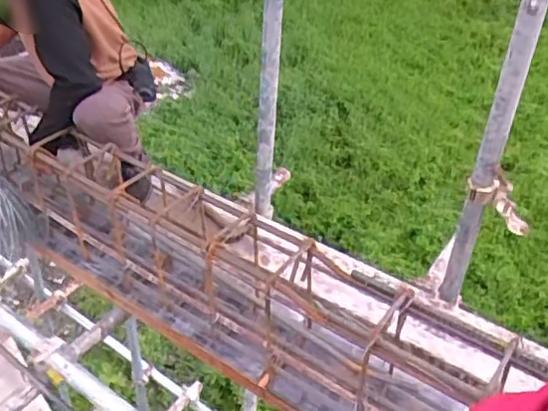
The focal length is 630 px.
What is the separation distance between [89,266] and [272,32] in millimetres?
673

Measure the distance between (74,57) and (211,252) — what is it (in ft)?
1.726

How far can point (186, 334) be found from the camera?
4.454 ft

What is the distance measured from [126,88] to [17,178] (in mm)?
410

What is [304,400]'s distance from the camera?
1.241 m

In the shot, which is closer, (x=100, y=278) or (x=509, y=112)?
(x=509, y=112)

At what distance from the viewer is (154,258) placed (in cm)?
144.1

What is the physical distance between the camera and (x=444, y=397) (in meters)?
1.213

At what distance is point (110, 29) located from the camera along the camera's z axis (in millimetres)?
1432

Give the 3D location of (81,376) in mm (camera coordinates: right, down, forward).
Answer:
(-389, 345, 1266)

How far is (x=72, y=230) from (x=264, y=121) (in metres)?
0.508

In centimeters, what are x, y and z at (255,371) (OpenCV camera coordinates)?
(-3.9, 33.6, 128.6)

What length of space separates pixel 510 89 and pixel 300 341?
62.6 centimetres

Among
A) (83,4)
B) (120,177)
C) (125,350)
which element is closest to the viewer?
(83,4)

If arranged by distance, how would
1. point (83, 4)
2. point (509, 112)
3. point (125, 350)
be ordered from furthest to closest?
1. point (125, 350)
2. point (83, 4)
3. point (509, 112)

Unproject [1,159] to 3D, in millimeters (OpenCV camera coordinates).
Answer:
(-699, -117, 1579)

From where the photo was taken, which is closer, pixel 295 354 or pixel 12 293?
pixel 295 354

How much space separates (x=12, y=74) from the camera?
1.528 m

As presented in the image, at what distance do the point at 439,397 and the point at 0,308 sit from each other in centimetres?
92.3

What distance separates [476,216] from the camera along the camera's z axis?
4.091 ft

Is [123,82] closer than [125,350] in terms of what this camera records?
Yes

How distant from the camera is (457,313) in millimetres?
1404

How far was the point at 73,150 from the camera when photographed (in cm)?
161.6
